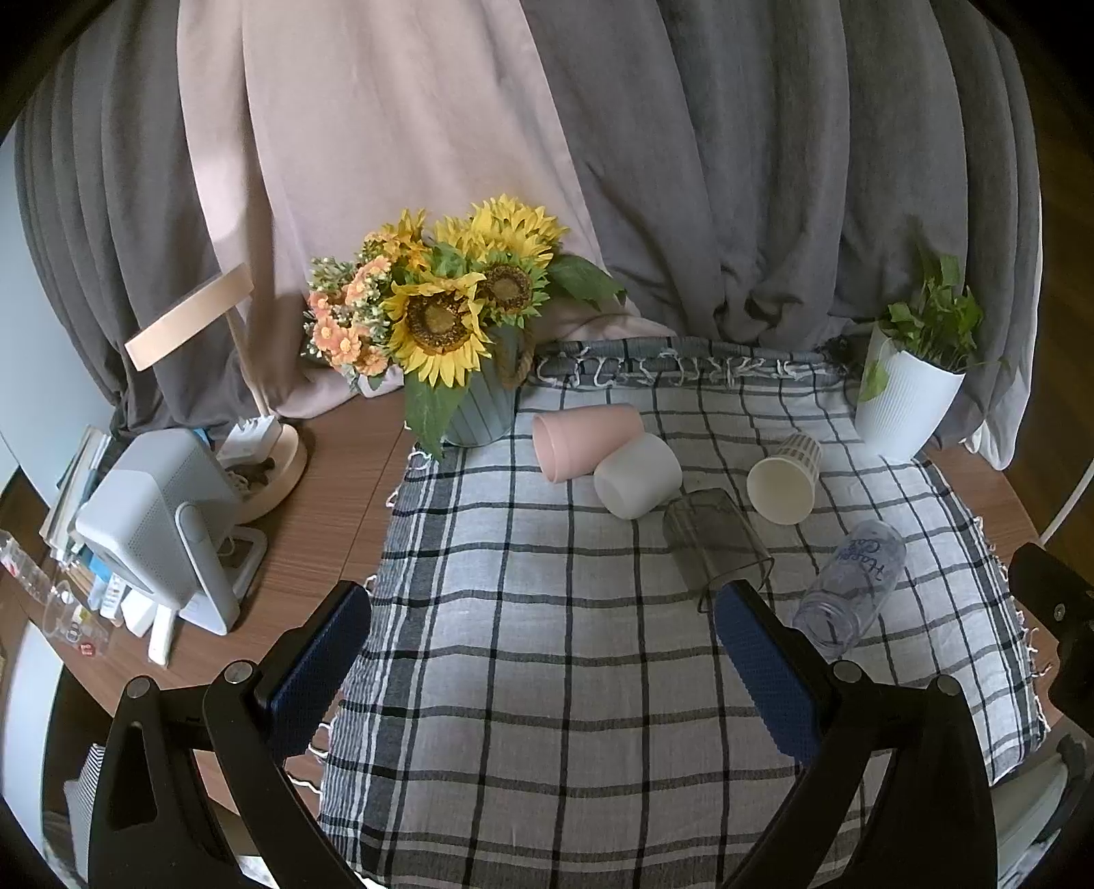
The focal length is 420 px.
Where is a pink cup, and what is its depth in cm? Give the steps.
Position in the image: (571, 440)
Edges: (536, 450), (644, 432)
Span in the image = √((644 - 536)² + (450 - 432)²) = 109 px
True span ≈ 11.3 cm
Depth = focal length · true span / span in the image = 420 · 11.3 / 109 = 43.5 cm
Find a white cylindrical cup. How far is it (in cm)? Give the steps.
Position in the image: (640, 476)
Edges: (602, 501), (674, 453)
Span in the image = √((674 - 602)² + (501 - 453)²) = 87 px
True span ≈ 8.1 cm
Depth = focal length · true span / span in the image = 420 · 8.1 / 87 = 39.1 cm
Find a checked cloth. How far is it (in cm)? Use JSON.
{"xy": [545, 717], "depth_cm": 27.5}
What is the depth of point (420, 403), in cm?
37.1
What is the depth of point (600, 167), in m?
0.418
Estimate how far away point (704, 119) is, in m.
0.315
